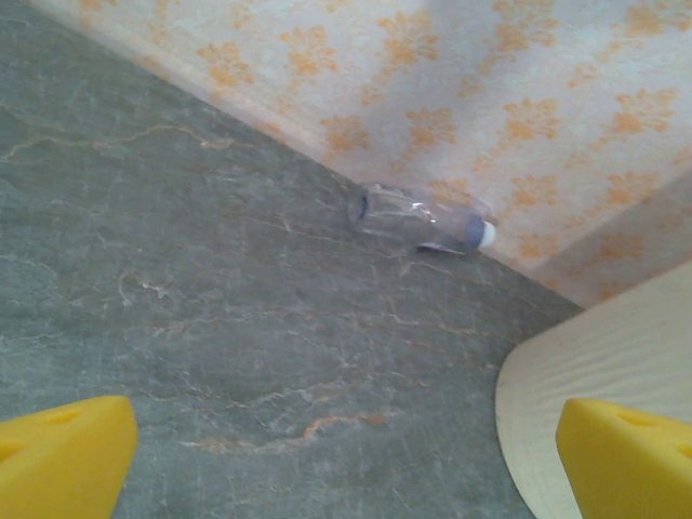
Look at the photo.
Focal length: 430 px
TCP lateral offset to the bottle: right by 8 cm
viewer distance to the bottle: 47 cm
